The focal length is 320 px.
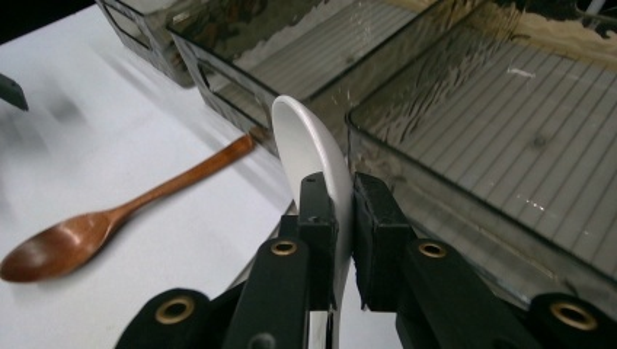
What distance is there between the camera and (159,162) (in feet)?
0.869

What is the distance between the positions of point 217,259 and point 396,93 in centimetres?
15.2

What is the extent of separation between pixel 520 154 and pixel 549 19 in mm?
151

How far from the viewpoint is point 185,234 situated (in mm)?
220

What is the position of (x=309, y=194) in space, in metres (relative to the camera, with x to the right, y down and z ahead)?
(0.000, 0.005, 0.088)

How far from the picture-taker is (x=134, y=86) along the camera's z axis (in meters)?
0.336

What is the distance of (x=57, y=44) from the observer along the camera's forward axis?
0.412m

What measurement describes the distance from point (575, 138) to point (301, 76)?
22.5 centimetres

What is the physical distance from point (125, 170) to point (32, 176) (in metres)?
0.090

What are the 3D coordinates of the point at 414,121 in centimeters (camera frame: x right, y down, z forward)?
(7.8, -3.9, 23.3)

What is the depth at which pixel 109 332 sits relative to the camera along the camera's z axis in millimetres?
187

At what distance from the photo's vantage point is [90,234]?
0.715ft

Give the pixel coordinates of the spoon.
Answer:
(313, 154)

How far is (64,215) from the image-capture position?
0.245 m

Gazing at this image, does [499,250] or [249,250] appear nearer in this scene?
[499,250]

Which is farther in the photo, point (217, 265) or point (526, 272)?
point (217, 265)

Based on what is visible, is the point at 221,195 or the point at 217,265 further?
the point at 221,195

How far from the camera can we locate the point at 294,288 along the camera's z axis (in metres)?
0.057
